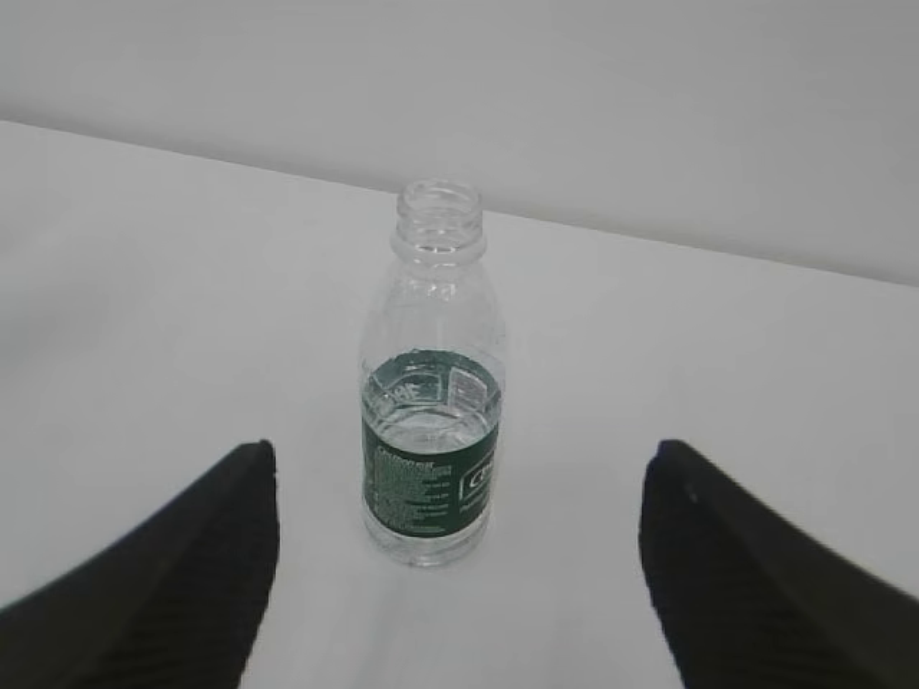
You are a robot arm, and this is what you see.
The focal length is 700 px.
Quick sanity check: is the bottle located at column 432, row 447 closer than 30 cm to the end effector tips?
Yes.
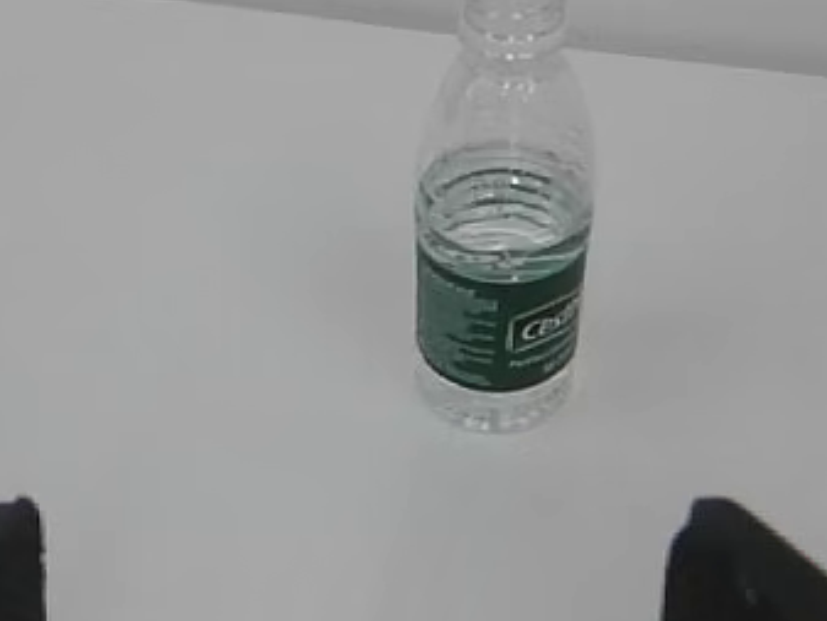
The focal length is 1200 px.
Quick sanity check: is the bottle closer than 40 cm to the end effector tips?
Yes.
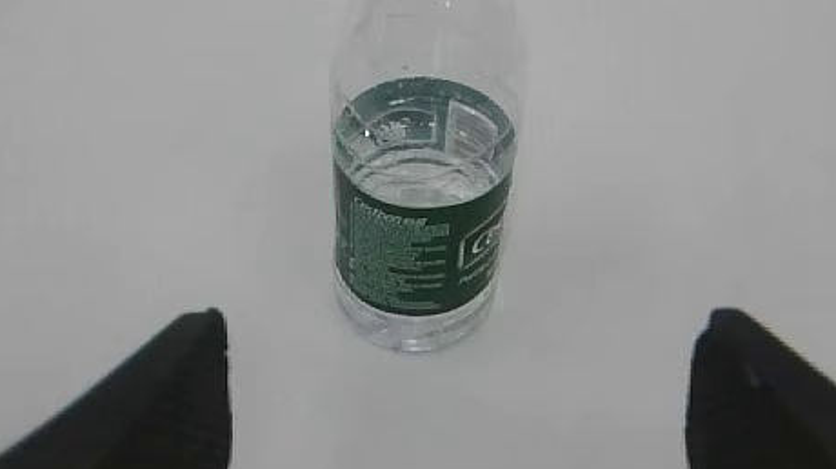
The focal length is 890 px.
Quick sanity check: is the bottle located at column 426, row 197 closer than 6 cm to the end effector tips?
No.
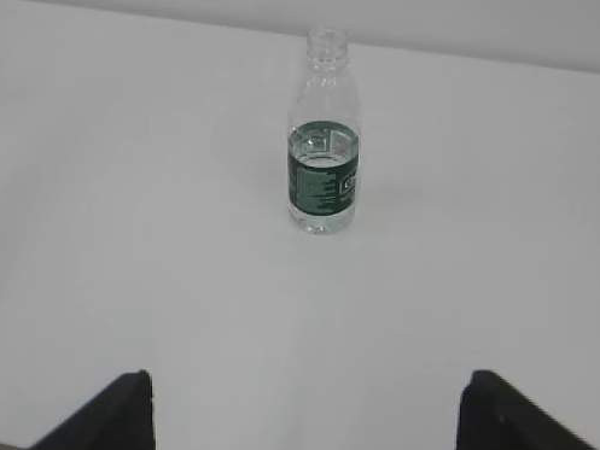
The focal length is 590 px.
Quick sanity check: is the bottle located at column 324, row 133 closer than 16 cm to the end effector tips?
No.
